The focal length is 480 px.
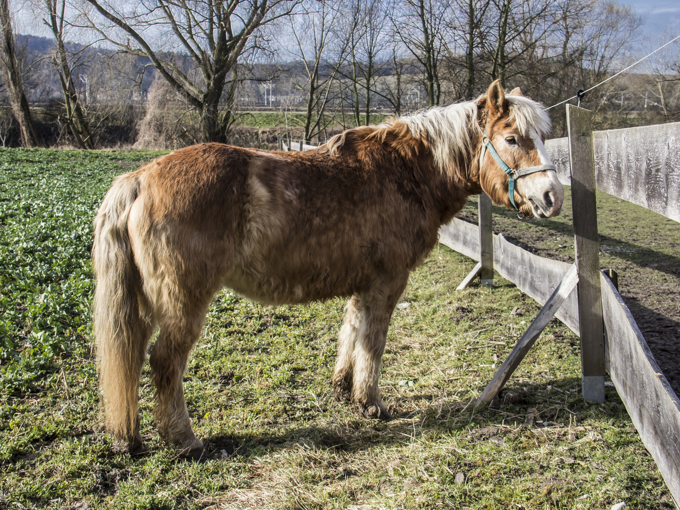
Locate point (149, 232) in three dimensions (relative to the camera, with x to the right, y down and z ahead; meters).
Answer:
(-1.16, -0.13, 2.88)

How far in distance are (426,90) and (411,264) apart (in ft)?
73.0

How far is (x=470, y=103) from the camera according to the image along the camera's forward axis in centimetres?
371

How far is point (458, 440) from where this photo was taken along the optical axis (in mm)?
3215

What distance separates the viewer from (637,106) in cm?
2836

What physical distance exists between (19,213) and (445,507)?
34.7 ft

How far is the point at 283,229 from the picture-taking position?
3143 millimetres

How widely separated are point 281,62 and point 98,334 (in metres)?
26.5

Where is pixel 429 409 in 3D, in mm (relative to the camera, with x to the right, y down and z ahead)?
(681, 1186, 3694)

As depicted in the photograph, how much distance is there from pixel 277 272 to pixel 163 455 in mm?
1384

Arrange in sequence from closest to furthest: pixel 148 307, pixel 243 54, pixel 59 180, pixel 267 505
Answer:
pixel 267 505 < pixel 148 307 < pixel 59 180 < pixel 243 54

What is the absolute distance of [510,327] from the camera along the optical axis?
512cm

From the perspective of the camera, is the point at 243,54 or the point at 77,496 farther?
the point at 243,54

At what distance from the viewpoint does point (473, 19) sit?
1831 centimetres

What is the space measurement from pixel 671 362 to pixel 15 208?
1189 centimetres

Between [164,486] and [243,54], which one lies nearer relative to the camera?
[164,486]

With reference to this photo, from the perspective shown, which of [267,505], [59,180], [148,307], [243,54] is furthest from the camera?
[243,54]

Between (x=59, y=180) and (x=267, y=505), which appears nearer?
(x=267, y=505)

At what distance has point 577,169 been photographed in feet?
11.4

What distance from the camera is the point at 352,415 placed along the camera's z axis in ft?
11.9

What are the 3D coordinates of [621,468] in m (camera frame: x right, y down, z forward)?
(1.59, 1.21, 2.77)

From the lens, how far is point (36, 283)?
6.00 metres

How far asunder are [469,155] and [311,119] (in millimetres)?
31603
